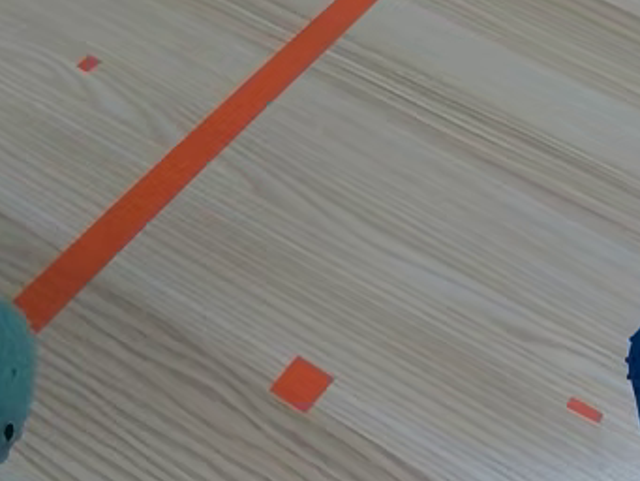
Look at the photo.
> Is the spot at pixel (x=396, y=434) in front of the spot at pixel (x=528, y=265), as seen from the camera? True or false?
True.
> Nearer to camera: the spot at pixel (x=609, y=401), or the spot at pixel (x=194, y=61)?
The spot at pixel (x=609, y=401).
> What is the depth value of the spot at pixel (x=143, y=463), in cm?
29.0 cm.
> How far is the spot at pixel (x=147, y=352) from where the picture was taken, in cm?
31.8 cm.
